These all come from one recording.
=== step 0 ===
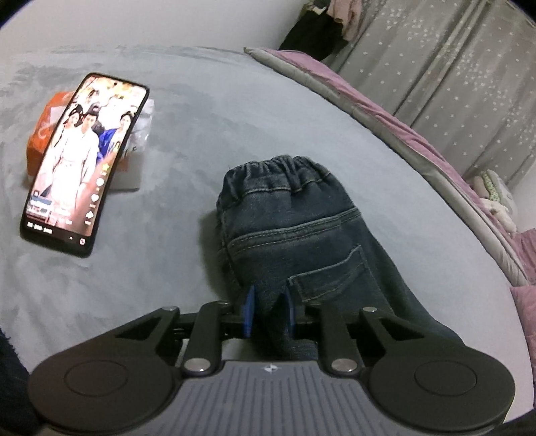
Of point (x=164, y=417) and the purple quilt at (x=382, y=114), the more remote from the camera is the purple quilt at (x=382, y=114).
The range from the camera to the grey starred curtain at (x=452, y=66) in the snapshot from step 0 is one thousand three hundred eighty-three millimetres.
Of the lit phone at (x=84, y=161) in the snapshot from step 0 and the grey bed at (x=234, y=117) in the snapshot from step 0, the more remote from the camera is the grey bed.
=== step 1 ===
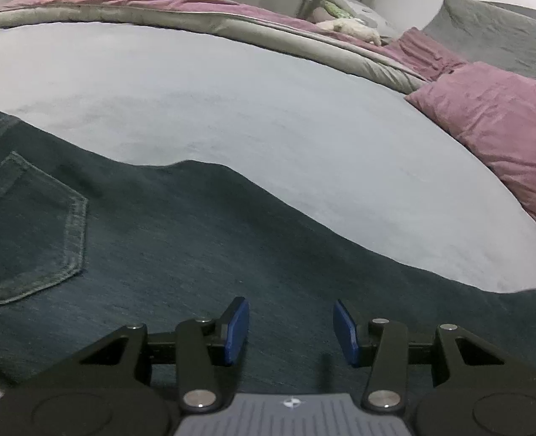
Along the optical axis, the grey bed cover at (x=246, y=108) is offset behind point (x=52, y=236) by two hundred sixty-eight millimetres.
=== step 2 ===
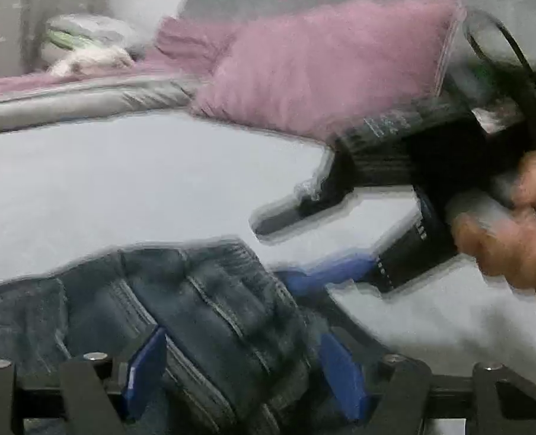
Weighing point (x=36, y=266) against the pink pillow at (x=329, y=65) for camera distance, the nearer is point (x=36, y=266).
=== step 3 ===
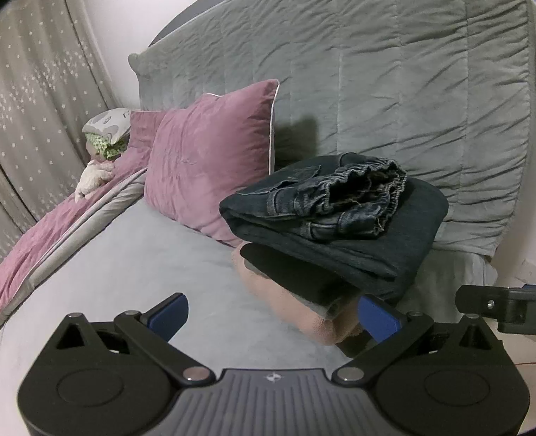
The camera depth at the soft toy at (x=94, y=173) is one thousand twenty-four millimetres.
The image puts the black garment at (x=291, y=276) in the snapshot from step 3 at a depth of three hundred millimetres.
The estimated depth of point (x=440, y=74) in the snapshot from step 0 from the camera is one thousand four hundred seventy-four millimetres.
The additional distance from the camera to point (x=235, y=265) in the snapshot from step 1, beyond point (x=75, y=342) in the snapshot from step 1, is seventy millimetres.
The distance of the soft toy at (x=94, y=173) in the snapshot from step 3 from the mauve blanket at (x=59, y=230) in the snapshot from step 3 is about three hundred twelve millimetres.
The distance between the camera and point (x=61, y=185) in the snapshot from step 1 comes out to one hundred ninety-three millimetres.
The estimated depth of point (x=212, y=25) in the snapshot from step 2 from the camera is one thousand five hundred nine millimetres.
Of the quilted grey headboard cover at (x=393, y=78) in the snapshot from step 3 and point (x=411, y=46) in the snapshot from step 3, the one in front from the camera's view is point (x=411, y=46) in the snapshot from step 3.
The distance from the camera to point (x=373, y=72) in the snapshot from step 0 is one thousand seven hundred eighty-eight millimetres.
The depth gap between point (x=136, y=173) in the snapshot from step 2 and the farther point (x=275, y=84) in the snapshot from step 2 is three hundred ten millimetres.
